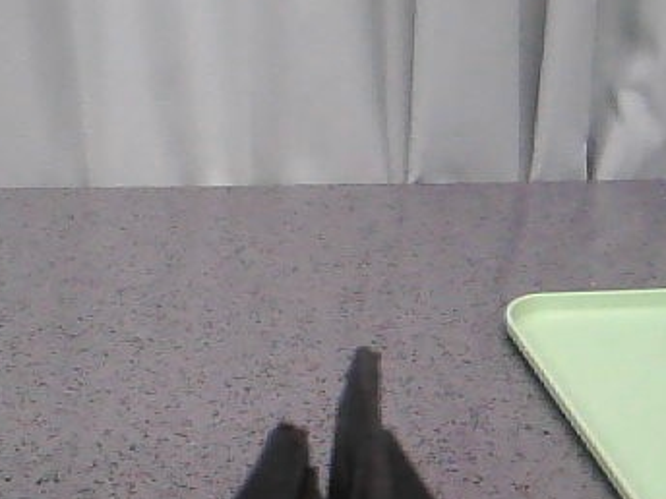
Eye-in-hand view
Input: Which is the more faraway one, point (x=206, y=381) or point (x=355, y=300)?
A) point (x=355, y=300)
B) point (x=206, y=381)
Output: A
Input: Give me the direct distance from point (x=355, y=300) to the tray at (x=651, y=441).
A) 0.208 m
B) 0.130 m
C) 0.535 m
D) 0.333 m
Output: A
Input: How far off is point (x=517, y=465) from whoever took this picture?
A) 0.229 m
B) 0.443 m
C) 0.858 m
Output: B
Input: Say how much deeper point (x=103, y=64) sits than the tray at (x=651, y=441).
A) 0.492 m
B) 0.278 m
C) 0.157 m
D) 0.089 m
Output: B
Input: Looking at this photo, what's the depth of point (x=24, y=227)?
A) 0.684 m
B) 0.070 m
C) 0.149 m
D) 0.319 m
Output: A
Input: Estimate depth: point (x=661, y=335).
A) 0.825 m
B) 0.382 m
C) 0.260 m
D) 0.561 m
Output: D
